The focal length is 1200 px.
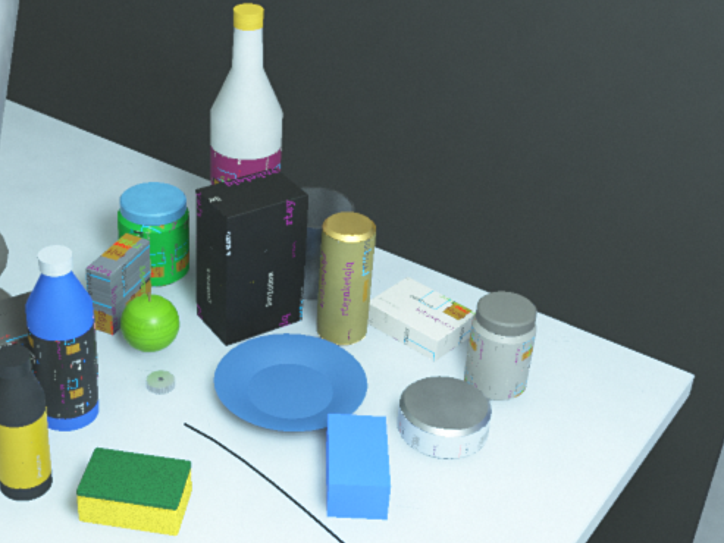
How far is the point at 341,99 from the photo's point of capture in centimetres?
160.8

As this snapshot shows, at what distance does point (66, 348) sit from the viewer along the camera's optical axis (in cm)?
105.2

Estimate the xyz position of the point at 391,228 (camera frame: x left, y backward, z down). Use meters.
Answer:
(-0.040, -1.662, -0.060)

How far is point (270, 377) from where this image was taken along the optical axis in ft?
3.892

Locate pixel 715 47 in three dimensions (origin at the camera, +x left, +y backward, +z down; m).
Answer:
(-0.372, -1.305, -0.237)

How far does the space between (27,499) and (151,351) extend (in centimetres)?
22.1

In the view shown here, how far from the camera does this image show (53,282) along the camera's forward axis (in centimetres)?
102.9

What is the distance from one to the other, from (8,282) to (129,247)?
16.5 cm

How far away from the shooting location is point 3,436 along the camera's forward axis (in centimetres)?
98.6

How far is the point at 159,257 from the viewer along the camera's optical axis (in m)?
1.279

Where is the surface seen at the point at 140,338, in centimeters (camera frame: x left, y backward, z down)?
(21.9, -118.0, 6.6)

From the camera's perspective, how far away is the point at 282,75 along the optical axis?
1.645 metres

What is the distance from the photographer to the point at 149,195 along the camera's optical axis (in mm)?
1283

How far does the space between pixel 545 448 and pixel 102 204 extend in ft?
2.040

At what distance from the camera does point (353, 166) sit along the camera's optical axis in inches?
64.93
